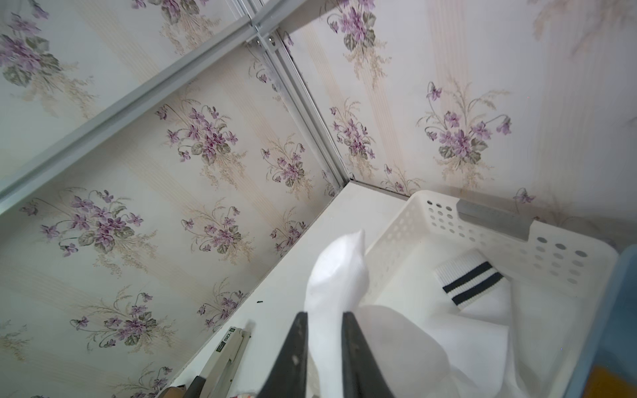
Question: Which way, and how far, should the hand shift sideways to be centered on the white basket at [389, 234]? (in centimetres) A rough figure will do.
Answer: Right: 10 cm.

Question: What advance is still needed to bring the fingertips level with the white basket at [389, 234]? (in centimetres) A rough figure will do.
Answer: Approx. 22 cm.

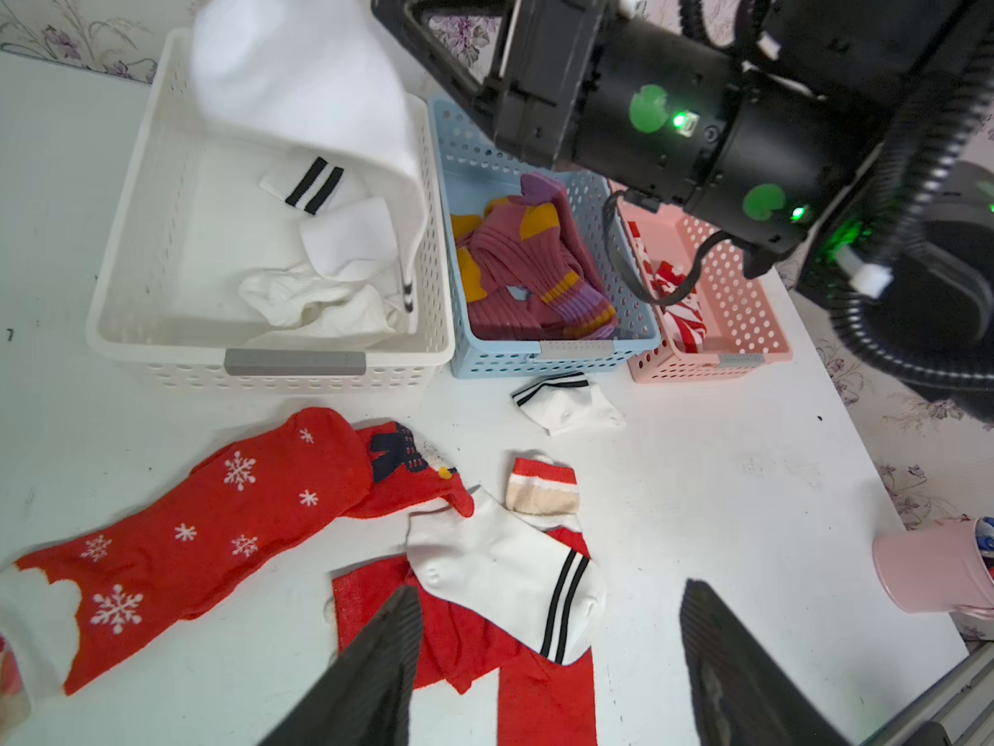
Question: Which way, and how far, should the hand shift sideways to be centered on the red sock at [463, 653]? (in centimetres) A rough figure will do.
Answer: Left: 7 cm.

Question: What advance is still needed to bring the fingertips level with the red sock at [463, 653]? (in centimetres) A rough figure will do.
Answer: Approx. 12 cm.

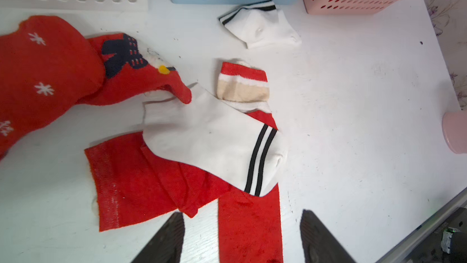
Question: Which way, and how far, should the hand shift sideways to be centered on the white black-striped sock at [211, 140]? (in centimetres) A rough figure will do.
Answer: Left: 4 cm.

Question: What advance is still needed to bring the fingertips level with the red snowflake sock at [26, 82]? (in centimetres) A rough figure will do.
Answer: Approx. 9 cm.

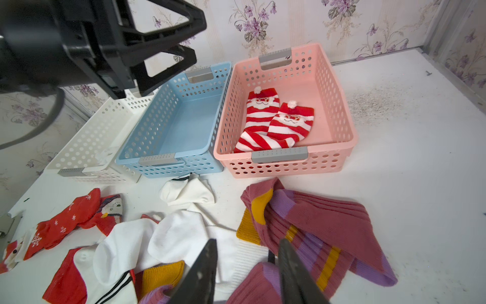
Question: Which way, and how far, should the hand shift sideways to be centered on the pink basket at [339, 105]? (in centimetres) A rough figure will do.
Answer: Right: 16 cm.

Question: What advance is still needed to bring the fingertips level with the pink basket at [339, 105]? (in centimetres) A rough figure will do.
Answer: Approx. 22 cm.

